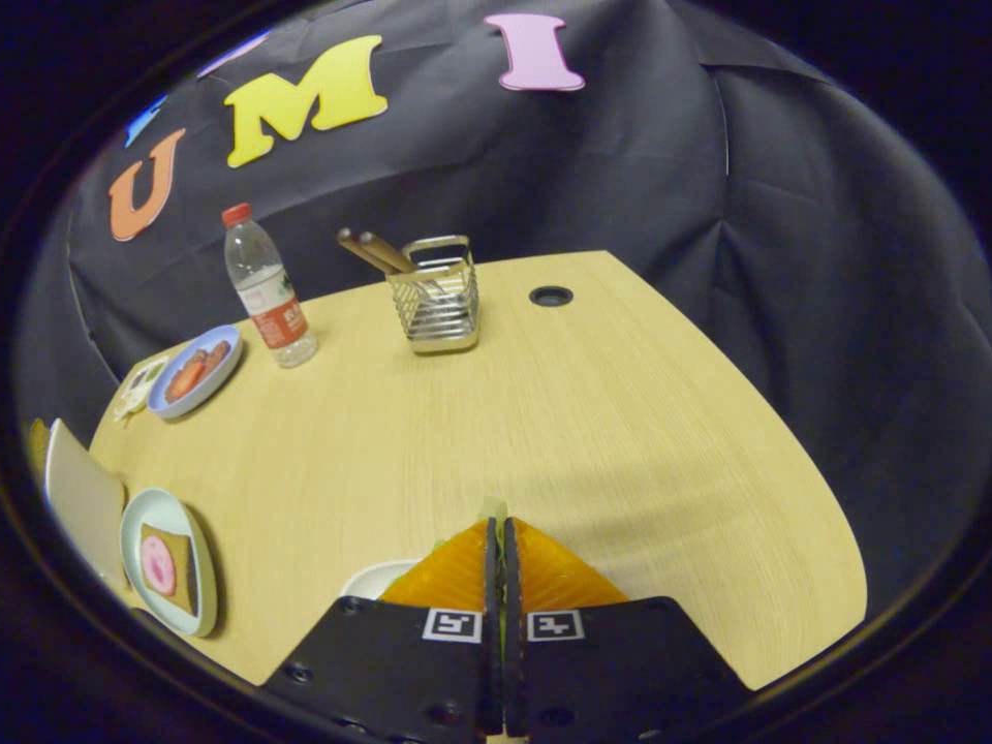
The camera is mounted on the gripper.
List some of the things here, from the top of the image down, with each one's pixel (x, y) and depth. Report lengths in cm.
wooden handled utensil: [375, 246], 21.3 cm
plastic bottle: [254, 267], 25.1 cm
metal wire basket: [436, 304], 32.5 cm
white plate: [370, 583], 14.5 cm

